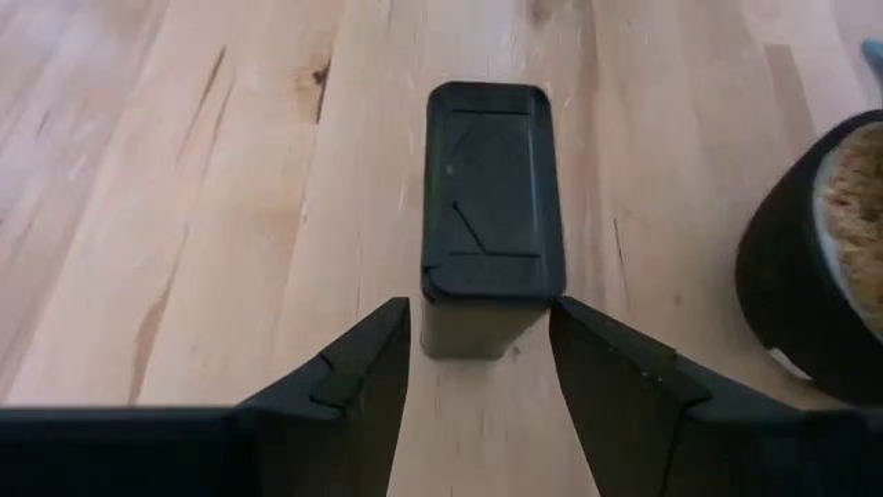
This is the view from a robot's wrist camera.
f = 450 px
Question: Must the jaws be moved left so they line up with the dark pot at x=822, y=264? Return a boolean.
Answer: false

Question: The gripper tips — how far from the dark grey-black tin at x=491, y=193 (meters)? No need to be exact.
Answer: 0.03

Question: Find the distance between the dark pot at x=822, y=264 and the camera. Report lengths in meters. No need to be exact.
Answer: 0.12

